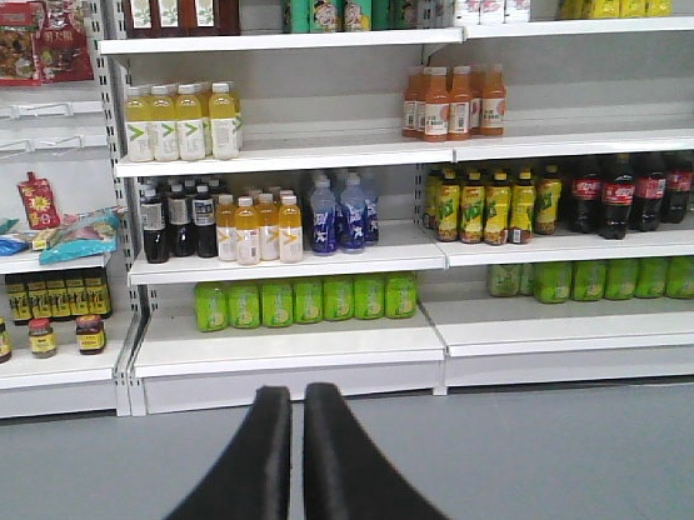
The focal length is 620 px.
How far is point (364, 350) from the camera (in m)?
1.774
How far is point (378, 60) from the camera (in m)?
1.846
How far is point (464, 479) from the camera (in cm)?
150.4
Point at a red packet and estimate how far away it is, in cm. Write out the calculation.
Pixel: (64, 59)
Edge pixels: (37, 42), (86, 37)
Apparent size = √((86 - 37)² + (42 - 37)²) = 49 px
Physical size ≈ 13.5 cm
Depth = focal length · physical size / apparent size = 620 · 13.5 / 49 = 170.8 cm
